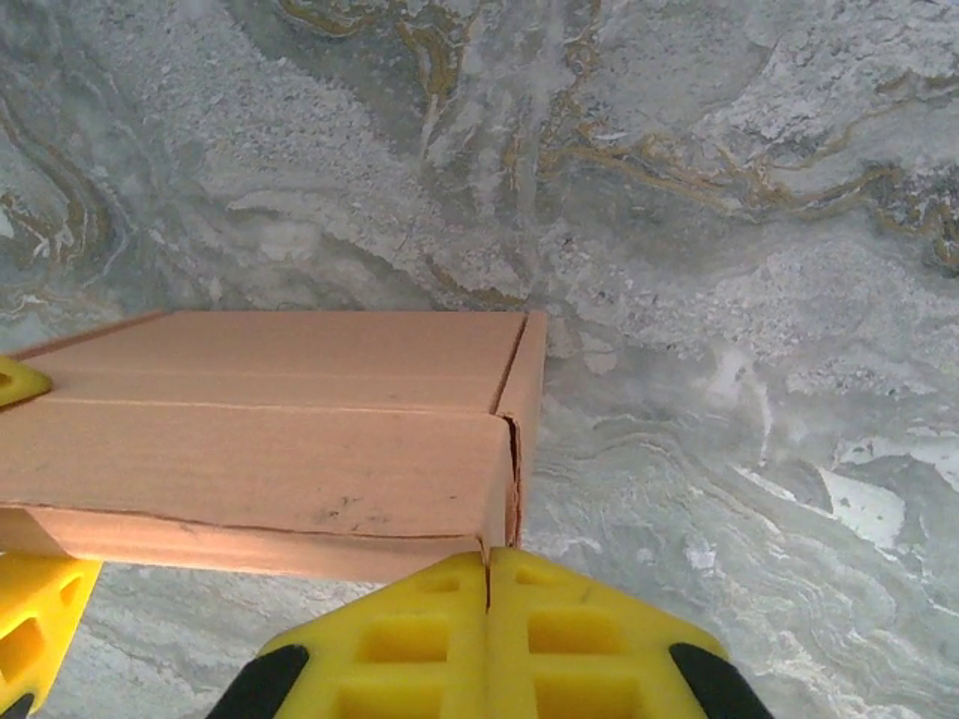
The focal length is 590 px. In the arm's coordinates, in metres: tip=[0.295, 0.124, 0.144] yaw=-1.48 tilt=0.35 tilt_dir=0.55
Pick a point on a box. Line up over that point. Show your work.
Box: pixel (270, 436)
Going straight down, the gripper lands at: (540, 410)
Error right in the picture ≈ -0.046 m
Error up in the picture ≈ 0.018 m (as if seen from straight overhead; perspective puts the point's pixel below the landing spot)
Picture right, in the arm's axes = (cos(yaw), sin(yaw)) = (cos(-1.48), sin(-1.48)) = (0.091, -0.996)
Picture up, in the arm's axes = (-sin(yaw), cos(yaw)) = (0.996, 0.091)
Move = error right × picture right + error up × picture up = -0.046 × (0.091, -0.996) + 0.018 × (0.996, 0.091) = (0.014, 0.047) m
Goal = tip + move = (0.295, 0.124) + (0.014, 0.047) = (0.309, 0.171) m
Length of the move = √(0.014² + 0.047²) = 0.049 m
Lined up already (within 0.02 m)? 0.049 ≥ 0.02, so no
